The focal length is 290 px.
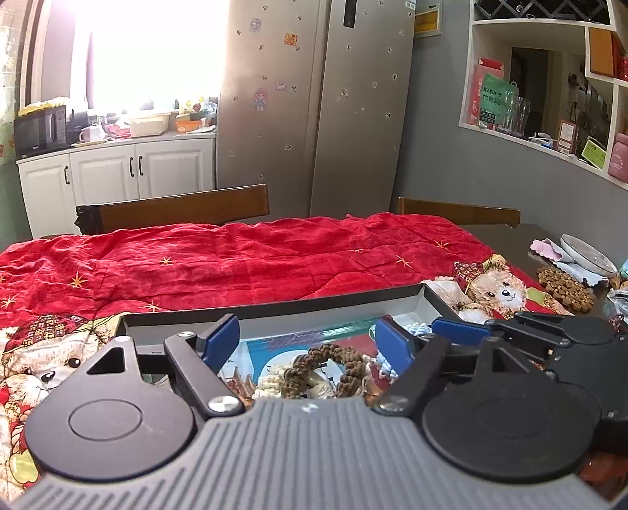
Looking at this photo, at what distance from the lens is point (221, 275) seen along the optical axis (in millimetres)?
350

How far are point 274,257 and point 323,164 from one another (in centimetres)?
101.9

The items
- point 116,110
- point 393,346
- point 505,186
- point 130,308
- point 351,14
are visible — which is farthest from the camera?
point 116,110

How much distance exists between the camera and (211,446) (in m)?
0.04

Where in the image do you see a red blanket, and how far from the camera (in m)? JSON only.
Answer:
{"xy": [274, 259], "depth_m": 0.403}

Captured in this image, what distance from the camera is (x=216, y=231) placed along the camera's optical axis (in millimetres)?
438

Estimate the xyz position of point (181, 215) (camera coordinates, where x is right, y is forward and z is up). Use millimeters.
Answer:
(-288, 609, 74)

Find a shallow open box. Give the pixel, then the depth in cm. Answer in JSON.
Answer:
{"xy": [274, 309], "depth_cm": 26.6}

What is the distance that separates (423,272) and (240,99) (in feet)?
3.47

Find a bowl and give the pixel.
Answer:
(586,253)

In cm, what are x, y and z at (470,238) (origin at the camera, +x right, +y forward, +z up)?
(32.3, 52.9, 2.2)

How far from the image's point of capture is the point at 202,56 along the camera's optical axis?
1552 mm

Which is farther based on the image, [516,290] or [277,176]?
[277,176]

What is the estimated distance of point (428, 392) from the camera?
65 millimetres

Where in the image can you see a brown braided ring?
(325, 368)

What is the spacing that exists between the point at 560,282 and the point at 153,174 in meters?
1.77

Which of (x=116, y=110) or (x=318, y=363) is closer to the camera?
(x=318, y=363)

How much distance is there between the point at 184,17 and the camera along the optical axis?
1.38 metres

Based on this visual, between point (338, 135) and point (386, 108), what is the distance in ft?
0.95

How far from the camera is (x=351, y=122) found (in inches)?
50.38

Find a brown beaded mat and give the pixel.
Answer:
(565, 288)

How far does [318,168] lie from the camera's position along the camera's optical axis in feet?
4.39
